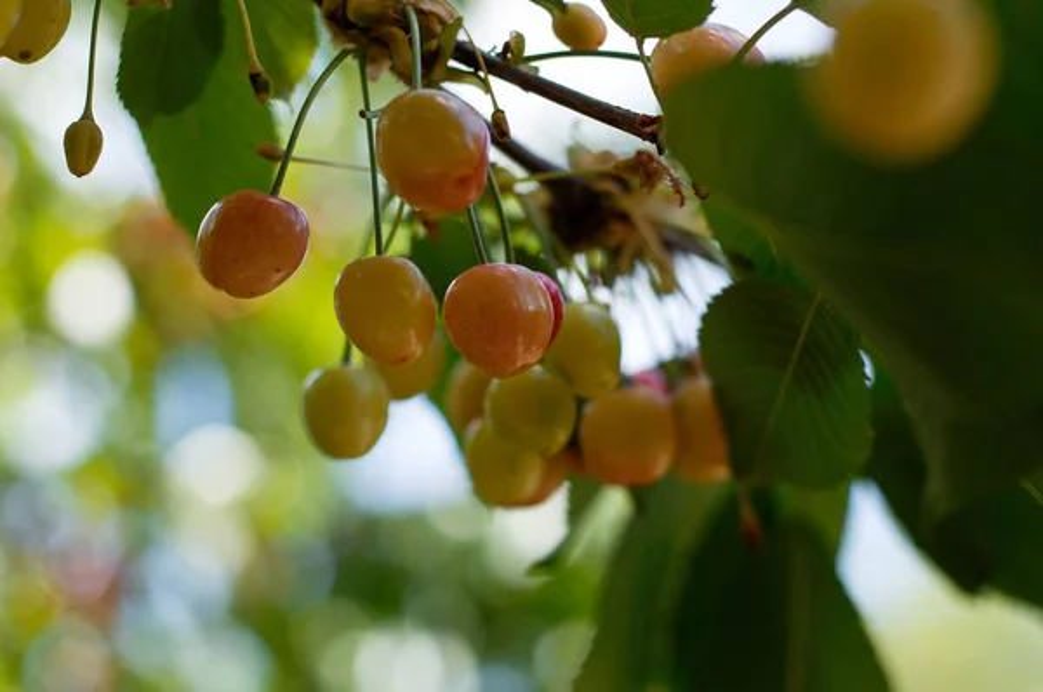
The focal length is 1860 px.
Question: Depth of the green leaf seen at column 786, row 383 from the viewer?
a. 0.625 meters b. 0.349 meters
Answer: b. 0.349 meters

Question: camera to the red cherry seen at column 553, row 301 distance pls
a. 0.094 meters b. 0.324 meters c. 0.599 meters d. 0.175 meters
Answer: b. 0.324 meters

Question: Can you estimate how wide the cherry seen at column 433, row 150 actually is in meters?
Answer: 0.020 meters

Question: I'd like the distance from the camera to the cherry seen at column 433, row 150.
a. 0.282 meters b. 0.186 meters
Answer: a. 0.282 meters

Question: Measure the cherry seen at column 433, row 150 to the red cherry seen at column 553, row 301, straight line.
a. 0.051 meters b. 0.107 meters
Answer: a. 0.051 meters

